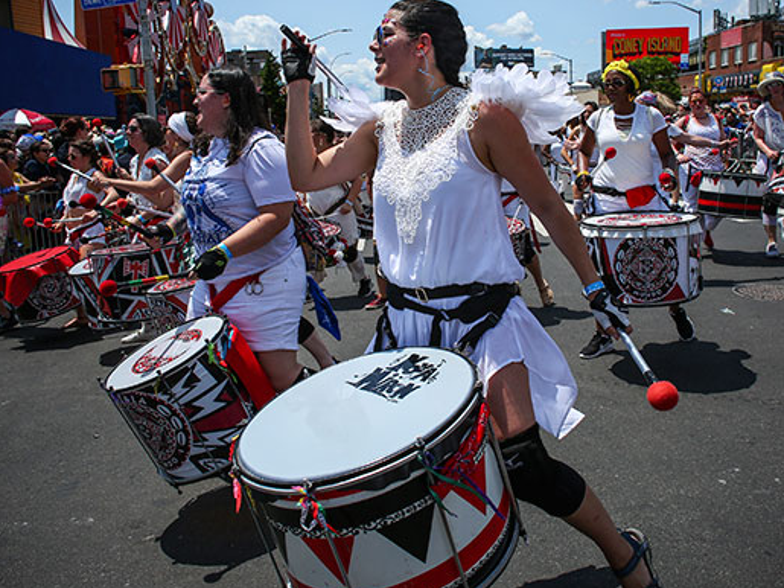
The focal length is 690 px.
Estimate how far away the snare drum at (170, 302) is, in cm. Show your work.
Edges: (171, 278), (171, 329)
Physical span ≈ 29.5 cm
Span in the image = 329 − 278 = 51 px
Depth = focal length × physical span / span in the image = 690 × 29.5 / 51 = 399.1 cm
